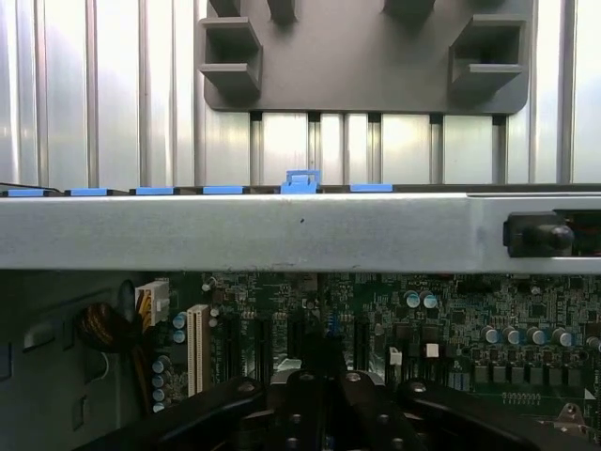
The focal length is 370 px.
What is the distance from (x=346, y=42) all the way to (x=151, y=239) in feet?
0.69

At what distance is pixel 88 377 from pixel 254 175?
15.3cm

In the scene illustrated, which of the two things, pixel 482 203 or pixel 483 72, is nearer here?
pixel 482 203

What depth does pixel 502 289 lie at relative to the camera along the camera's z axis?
0.720ft

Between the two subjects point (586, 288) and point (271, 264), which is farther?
point (586, 288)

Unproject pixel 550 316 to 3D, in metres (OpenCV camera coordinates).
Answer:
(0.149, 0.051, 0.217)

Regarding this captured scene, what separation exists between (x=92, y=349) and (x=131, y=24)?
0.22 meters

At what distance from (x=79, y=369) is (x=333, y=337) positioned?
14.0 centimetres

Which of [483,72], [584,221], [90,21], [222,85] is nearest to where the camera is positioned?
[584,221]

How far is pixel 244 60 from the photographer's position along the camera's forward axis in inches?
9.39

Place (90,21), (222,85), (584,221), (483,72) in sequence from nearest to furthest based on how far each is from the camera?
(584,221) < (483,72) < (222,85) < (90,21)

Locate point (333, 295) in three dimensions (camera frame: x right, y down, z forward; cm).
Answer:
(2.1, 4.1, 23.0)

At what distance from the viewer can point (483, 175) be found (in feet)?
0.78

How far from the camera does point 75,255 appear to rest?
8.5 cm

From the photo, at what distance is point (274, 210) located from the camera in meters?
0.08

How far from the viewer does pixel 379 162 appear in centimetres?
24.4

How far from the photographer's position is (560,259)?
0.250 feet

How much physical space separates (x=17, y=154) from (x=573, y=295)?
0.38m

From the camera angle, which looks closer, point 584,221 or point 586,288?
point 584,221

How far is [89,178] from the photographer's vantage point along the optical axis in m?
0.26

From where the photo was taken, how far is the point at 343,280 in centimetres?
22.9

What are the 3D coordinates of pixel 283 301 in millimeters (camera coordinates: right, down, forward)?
(-10, 45, 233)
